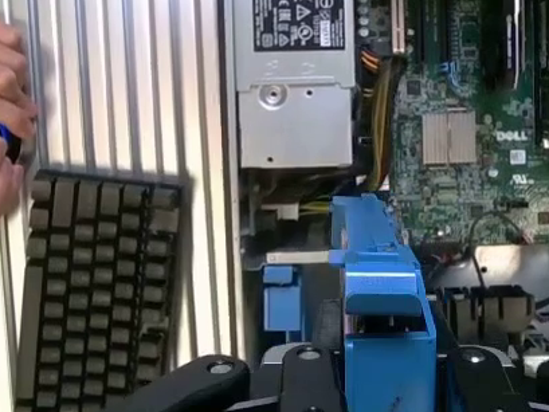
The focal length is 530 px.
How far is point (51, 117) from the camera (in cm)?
46.1
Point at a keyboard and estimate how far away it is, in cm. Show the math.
Location: (91, 295)
Edge pixels: (37, 312), (168, 323)
Span in pixels = sqrt((168 - 37)^2 + (323 - 312)^2) = 131 px
True span ≈ 10.9 cm
Depth = focal length * true span / span in pixels = 530 * 10.9 / 131 = 44.1 cm
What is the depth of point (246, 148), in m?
0.30
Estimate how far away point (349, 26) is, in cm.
29.4
